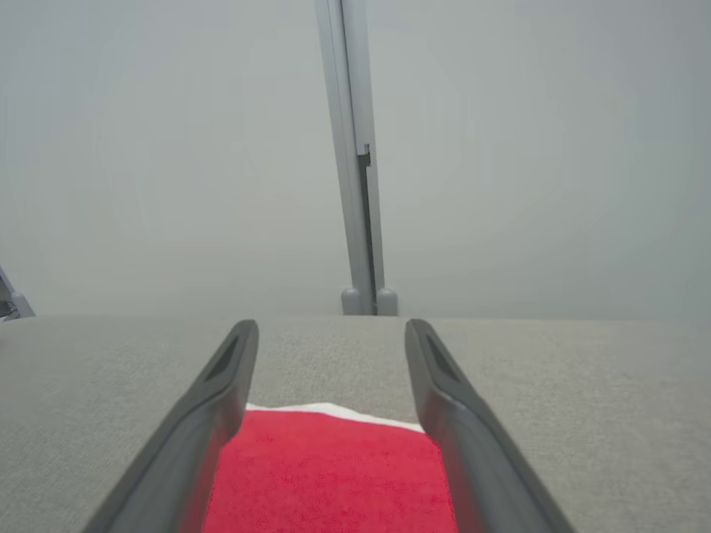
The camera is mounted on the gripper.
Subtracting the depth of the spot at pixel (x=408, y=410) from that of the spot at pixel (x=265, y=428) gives -0.063 m.
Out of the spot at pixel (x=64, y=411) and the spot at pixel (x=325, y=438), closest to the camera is the spot at pixel (x=325, y=438).
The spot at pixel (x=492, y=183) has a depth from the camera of 0.584 m.
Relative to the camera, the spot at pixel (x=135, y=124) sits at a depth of 0.652 m.
